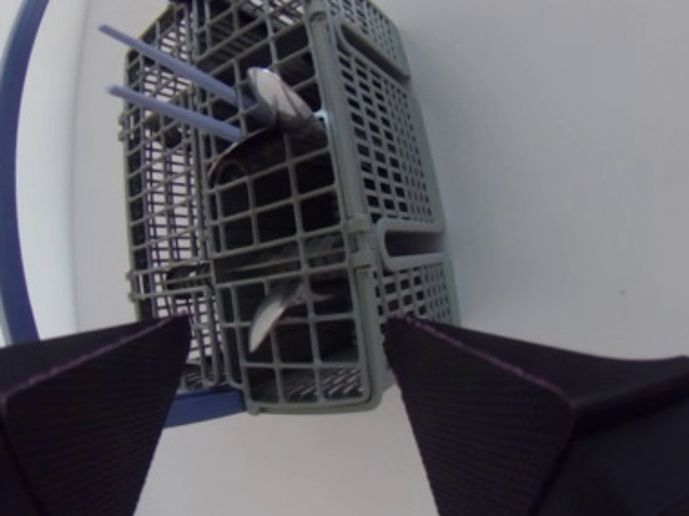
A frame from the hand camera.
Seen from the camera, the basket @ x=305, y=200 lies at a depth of 15.0 cm.
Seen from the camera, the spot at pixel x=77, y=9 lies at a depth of 52.2 cm.
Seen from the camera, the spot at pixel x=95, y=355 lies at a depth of 5.7 cm.
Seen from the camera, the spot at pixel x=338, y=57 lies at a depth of 15.8 cm.
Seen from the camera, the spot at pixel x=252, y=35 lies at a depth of 16.4 cm.
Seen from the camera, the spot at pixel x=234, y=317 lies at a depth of 16.8 cm.
